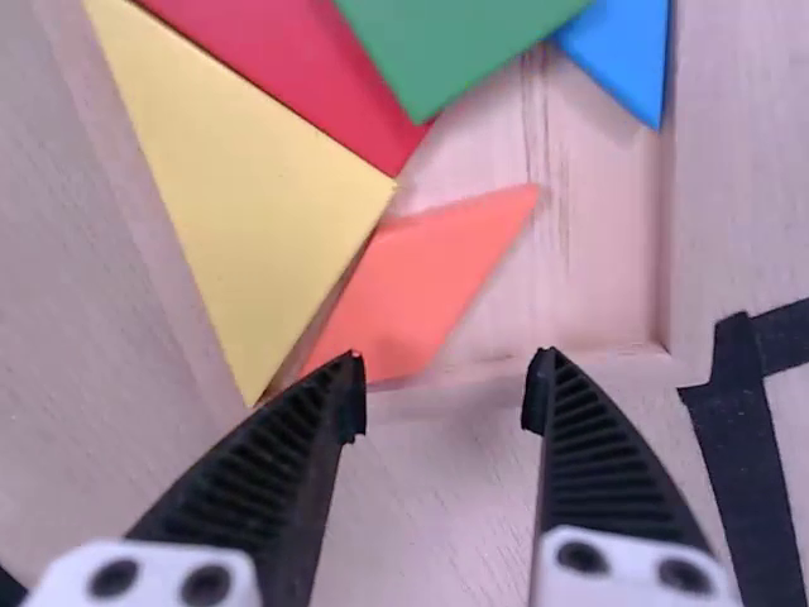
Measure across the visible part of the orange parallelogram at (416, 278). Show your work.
Physical size ≈ 2.7 cm
Opposite edges: (370, 246), (465, 313)
Size in pixels = √((465 − 370)² + (313 − 246)²) = 116 px
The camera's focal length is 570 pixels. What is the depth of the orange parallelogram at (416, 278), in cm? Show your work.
Depth = focal length × physical size ÷ size in pixels = 570 × 2.7 ÷ 116 = 13.3 cm
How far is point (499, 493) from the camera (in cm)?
16.2
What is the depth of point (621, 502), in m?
0.09
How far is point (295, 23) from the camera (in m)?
0.11
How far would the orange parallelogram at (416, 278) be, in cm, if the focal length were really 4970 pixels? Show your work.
Depth = focal length × physical size ÷ size in pixels = 4970 × 2.7 ÷ 116 = 115.7 cm
